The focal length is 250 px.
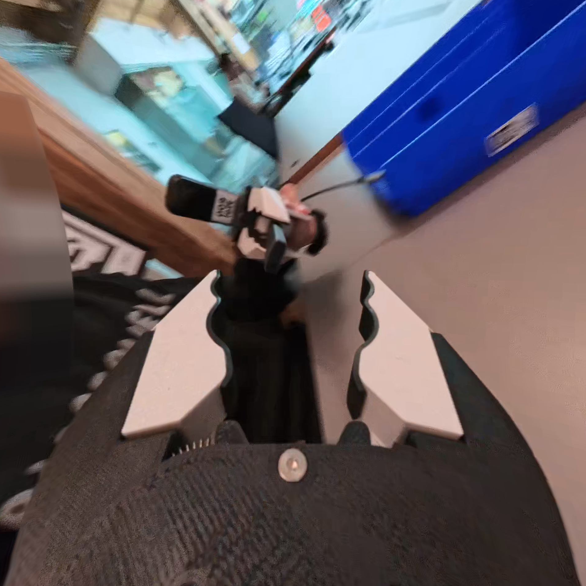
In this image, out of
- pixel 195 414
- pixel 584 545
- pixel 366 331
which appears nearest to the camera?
pixel 195 414

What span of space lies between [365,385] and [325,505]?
0.104 ft

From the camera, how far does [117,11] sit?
4.032m

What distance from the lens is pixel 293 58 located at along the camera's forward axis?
8.974 ft

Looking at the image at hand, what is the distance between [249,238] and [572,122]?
0.382m

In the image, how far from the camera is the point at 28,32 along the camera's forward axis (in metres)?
3.391

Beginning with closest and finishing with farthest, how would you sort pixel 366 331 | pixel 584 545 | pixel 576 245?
1. pixel 366 331
2. pixel 584 545
3. pixel 576 245

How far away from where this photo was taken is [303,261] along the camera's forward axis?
50.3 cm

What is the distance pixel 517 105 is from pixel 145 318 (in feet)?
1.817

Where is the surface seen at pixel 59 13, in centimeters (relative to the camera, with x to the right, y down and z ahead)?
(-326.1, -388.1, 342.5)

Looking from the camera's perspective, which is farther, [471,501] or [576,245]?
[576,245]

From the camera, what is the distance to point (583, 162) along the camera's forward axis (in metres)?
0.248

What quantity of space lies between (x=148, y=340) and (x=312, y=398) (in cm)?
31.8

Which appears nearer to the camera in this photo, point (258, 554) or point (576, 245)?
point (258, 554)

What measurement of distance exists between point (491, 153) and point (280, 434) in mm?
440

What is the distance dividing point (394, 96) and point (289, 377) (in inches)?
19.47

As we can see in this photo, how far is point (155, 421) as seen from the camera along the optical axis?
6.1 centimetres

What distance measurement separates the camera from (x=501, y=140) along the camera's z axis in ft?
0.970

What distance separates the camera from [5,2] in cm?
297.6

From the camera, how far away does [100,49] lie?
12.464 feet

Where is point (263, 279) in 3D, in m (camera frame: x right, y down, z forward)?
(-0.054, -0.023, 0.437)

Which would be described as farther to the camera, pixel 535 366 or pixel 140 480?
pixel 535 366

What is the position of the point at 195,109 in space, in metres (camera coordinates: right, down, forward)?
(-1.945, -3.617, 4.883)
